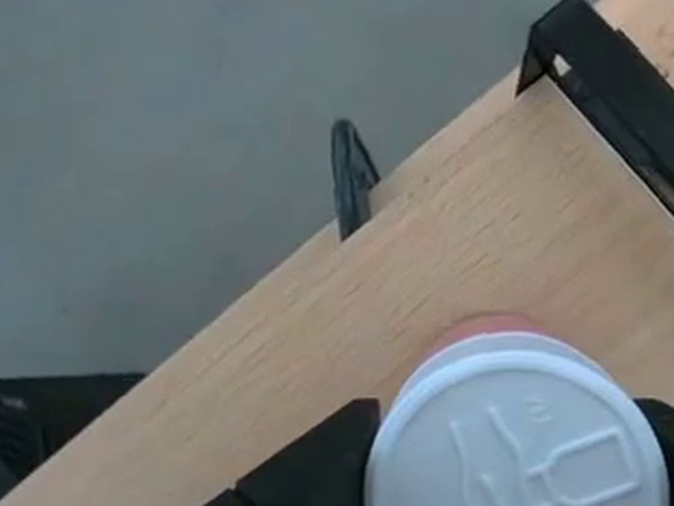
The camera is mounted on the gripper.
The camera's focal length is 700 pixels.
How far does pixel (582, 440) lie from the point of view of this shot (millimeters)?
approx. 83 millimeters

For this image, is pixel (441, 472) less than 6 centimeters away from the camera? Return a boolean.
false

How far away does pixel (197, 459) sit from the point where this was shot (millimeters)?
approx. 174 millimeters

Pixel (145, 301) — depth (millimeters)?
approx. 1243 millimeters

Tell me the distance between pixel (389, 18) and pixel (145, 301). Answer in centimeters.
approx. 63.9 centimeters

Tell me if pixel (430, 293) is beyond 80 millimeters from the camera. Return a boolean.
true

